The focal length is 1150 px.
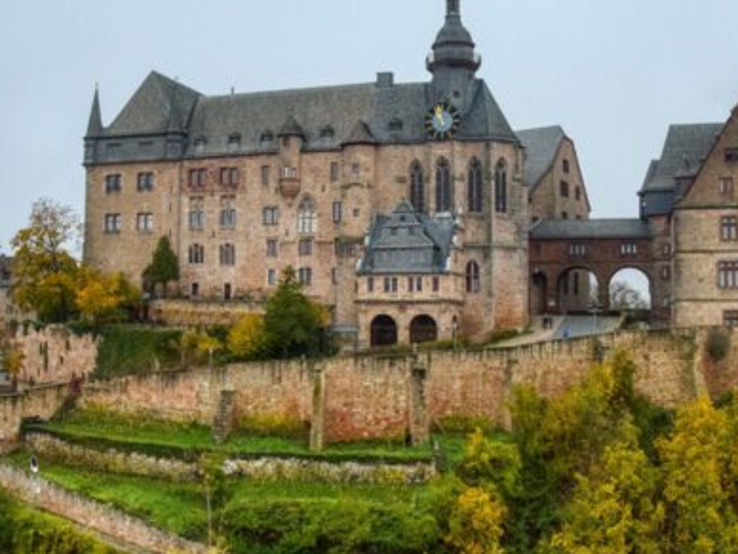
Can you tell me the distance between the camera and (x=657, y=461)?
36.8 meters

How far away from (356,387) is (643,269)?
67.4 feet

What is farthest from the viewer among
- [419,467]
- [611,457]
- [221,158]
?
[221,158]

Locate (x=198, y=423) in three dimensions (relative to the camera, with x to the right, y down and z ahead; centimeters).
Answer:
(-638, 548, 4324)

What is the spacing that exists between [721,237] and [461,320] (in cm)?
1185

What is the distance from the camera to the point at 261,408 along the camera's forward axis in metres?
42.5

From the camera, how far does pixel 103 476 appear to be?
40132 millimetres

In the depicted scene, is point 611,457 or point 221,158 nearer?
point 611,457

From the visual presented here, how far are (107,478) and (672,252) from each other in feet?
82.8

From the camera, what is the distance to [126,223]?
62821mm

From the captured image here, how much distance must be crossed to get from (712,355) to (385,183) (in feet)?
64.9

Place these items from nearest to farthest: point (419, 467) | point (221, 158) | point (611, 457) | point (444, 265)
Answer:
point (611, 457) → point (419, 467) → point (444, 265) → point (221, 158)

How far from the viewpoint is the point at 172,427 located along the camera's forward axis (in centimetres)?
4351

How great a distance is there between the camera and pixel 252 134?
201 feet

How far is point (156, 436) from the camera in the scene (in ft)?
141

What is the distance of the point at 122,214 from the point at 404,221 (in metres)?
17.8

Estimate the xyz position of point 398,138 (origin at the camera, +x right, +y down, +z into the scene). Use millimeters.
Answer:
(1481, -6980, 57820)

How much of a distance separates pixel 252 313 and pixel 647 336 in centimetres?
2003

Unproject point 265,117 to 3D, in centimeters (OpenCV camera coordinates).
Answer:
(-557, -859, 6171)

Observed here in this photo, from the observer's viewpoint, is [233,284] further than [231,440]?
Yes

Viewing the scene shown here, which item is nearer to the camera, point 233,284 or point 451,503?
point 451,503

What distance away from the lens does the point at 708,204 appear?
1889 inches

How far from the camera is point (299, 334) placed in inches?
1928
